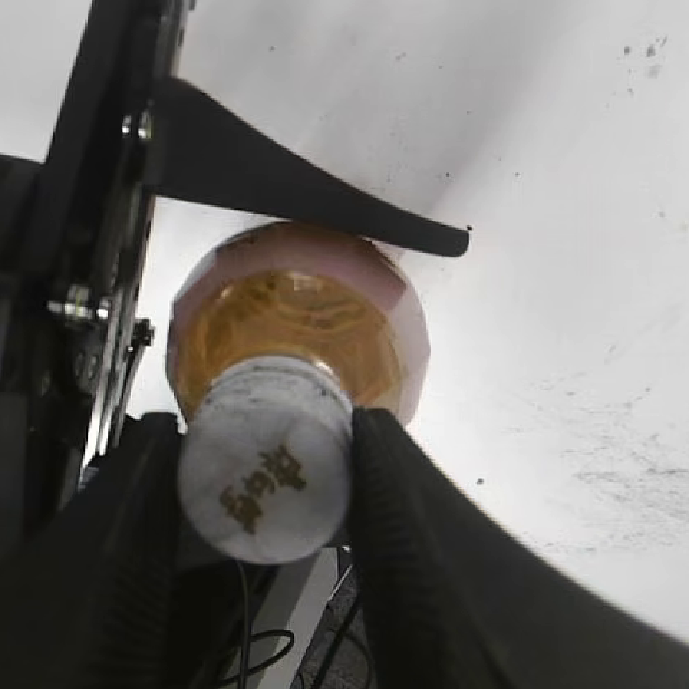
What depth would a depth sensor at the camera report for the grey-white cap seen at x=263, y=461?
(a) 110 mm (b) 68 mm
(a) 110 mm

Report the horizontal and vertical correction that brings the gripper in line with the grey-white cap seen at x=263, y=461. A rough figure will do.
1 mm left, 7 mm up

